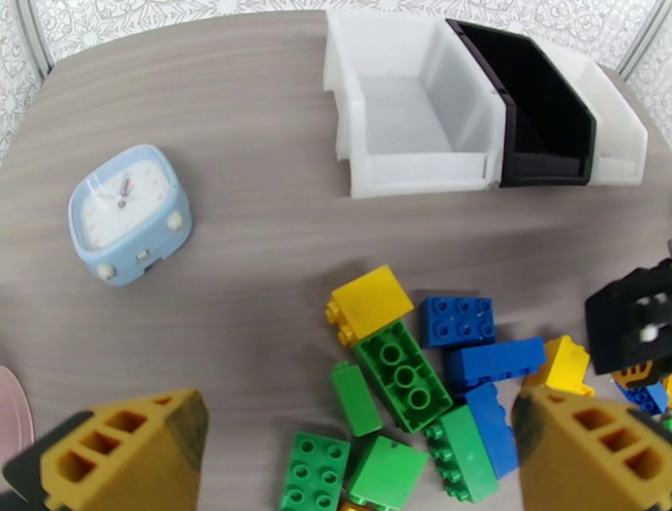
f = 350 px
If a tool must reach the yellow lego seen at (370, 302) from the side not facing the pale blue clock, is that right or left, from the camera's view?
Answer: right
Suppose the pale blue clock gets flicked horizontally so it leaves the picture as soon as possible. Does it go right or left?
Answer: left
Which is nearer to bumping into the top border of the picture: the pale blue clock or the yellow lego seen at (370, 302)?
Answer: the pale blue clock
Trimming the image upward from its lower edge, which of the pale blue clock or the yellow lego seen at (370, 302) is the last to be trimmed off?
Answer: the pale blue clock
